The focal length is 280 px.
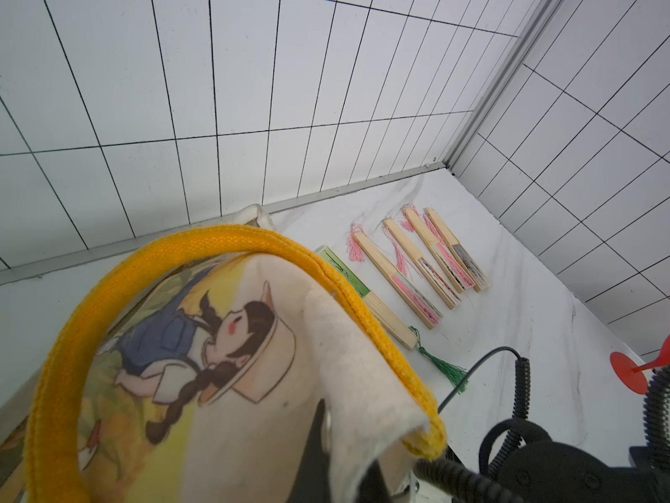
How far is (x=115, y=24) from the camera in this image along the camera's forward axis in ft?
0.847

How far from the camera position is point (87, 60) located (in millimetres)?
265

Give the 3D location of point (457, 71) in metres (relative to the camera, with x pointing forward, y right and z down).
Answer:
(0.594, 0.257, -0.353)

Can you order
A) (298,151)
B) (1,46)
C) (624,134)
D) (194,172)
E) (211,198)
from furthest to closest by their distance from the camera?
(624,134)
(298,151)
(211,198)
(194,172)
(1,46)

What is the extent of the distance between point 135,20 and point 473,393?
1.908ft

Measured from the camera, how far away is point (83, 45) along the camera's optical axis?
257 mm

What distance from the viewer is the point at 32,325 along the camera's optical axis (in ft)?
1.034

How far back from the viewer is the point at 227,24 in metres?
0.308

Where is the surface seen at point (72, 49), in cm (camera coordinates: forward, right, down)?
(25.4, -23.7, -17.0)

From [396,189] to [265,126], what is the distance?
1.156 ft

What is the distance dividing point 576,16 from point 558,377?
65.6cm

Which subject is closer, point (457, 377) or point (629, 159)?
point (457, 377)

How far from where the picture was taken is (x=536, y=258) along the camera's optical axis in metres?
0.672

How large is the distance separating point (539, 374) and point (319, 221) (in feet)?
1.469

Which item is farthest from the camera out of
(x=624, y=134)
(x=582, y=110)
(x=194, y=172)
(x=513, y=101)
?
(x=513, y=101)

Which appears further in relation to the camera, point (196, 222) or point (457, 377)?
point (196, 222)

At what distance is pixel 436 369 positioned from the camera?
425 millimetres

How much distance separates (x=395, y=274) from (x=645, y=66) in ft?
1.890

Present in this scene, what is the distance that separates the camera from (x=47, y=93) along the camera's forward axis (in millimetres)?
265

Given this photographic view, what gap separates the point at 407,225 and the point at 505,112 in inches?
15.79

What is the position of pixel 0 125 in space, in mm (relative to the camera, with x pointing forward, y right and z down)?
(262, -310, -109)

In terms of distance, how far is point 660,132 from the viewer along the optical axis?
0.516m
